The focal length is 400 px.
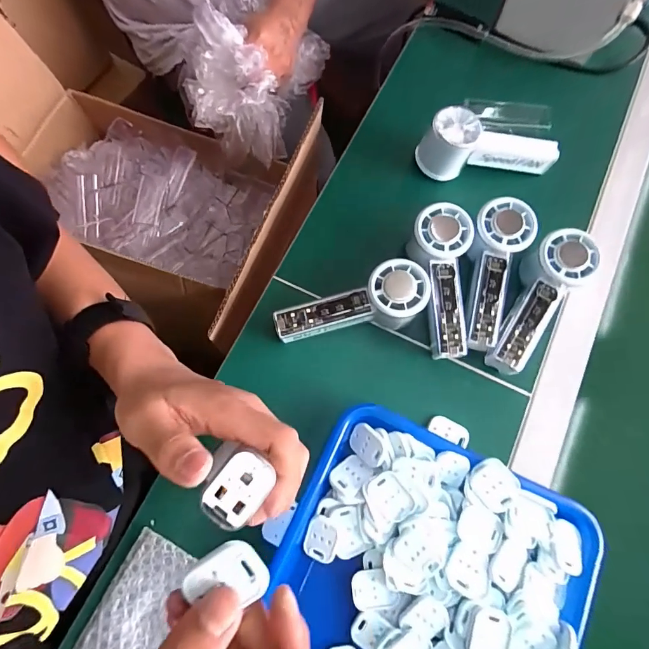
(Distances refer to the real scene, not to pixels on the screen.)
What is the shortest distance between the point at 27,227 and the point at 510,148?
0.46 meters

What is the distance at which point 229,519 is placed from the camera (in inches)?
8.43

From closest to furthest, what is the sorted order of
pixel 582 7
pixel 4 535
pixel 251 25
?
pixel 4 535, pixel 582 7, pixel 251 25

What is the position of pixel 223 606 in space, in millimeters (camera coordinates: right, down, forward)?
(-46, 128, 182)

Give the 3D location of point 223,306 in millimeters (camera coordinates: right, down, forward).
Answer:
(-110, -20, 434)

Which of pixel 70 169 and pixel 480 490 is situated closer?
pixel 480 490

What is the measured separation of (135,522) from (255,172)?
573 mm

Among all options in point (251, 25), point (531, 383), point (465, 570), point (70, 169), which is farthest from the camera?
point (70, 169)

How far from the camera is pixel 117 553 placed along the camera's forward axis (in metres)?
0.36

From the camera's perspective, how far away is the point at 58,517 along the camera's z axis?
0.33 m

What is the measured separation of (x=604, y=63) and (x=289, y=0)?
1.424ft

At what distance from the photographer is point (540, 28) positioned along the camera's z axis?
0.50 metres

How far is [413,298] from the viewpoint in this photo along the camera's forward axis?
0.38 meters

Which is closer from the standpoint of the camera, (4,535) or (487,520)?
(4,535)

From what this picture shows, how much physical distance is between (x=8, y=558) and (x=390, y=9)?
1016 mm

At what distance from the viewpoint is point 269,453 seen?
228mm

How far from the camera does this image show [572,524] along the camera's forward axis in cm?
34.9

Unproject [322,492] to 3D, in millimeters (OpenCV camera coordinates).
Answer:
(-1, 153, 364)

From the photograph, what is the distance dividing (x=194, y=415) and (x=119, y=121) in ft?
2.23

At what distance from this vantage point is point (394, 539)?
0.34 metres

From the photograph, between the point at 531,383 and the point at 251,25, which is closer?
the point at 531,383

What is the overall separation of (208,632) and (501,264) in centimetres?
37.4

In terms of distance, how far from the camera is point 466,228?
1.304ft
